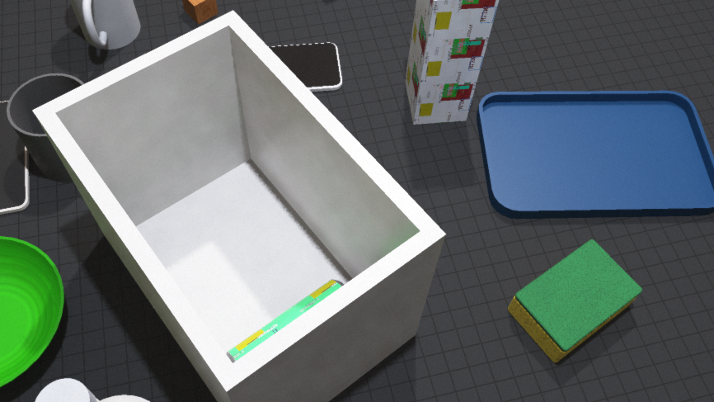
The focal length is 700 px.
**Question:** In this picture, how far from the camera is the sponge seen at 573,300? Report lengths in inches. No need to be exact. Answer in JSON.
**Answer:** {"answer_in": 28}

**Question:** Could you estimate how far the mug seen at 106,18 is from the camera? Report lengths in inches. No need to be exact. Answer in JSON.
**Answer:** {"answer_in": 34}

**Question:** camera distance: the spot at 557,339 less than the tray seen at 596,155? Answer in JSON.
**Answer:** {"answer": true}

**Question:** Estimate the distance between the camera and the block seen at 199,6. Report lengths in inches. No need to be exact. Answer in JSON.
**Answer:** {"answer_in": 36}

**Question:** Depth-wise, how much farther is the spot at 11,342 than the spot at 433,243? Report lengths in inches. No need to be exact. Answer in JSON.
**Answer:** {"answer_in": 7}

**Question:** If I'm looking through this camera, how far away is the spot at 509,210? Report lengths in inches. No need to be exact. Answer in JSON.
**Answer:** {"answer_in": 31}

